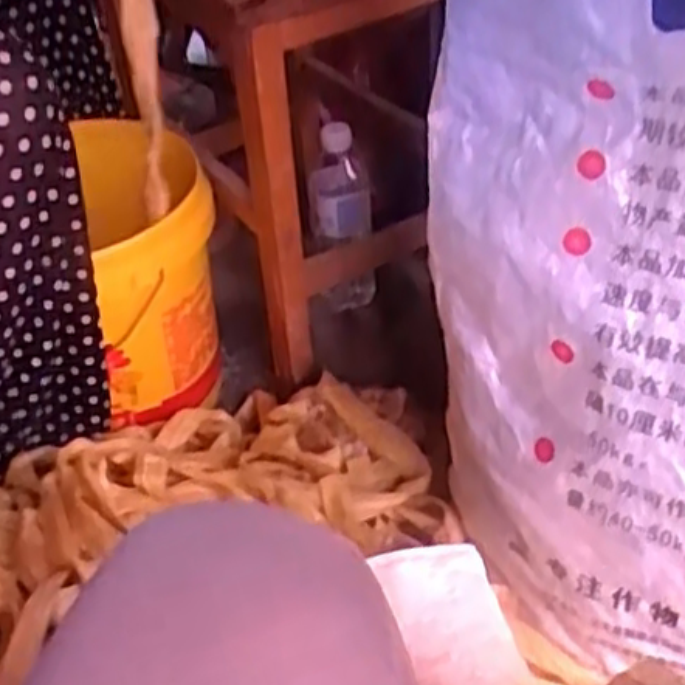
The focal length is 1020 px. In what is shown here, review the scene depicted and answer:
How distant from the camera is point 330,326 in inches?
44.44

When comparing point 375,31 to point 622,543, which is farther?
point 375,31

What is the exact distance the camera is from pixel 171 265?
857mm

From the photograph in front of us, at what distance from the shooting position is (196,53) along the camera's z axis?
155.9 centimetres

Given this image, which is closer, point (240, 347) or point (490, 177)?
point (490, 177)

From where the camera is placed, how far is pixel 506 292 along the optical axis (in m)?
0.619

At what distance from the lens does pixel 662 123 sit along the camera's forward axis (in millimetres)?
540

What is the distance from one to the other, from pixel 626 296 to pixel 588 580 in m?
0.194

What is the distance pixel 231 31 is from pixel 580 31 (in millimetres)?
316

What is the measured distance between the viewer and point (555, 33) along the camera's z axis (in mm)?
523

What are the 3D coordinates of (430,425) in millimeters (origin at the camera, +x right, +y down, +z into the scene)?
(77, 73, 897)

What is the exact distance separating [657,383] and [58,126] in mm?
421

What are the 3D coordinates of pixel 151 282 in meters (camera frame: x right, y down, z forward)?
(-0.159, -0.050, 0.843)

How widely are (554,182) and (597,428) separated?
0.484ft

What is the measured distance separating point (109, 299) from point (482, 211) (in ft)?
1.144

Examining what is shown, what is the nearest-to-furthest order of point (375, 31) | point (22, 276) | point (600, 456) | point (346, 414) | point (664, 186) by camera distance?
point (664, 186), point (600, 456), point (22, 276), point (346, 414), point (375, 31)

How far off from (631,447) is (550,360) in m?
0.072

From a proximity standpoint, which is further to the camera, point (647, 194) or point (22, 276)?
point (22, 276)

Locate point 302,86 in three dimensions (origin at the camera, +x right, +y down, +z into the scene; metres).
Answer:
(-0.043, -0.280, 1.116)

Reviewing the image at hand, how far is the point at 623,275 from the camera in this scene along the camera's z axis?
1.883ft

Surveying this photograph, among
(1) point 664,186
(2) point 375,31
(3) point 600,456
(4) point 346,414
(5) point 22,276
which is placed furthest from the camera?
(2) point 375,31

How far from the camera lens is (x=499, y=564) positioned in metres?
0.717

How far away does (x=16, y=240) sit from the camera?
2.270 feet
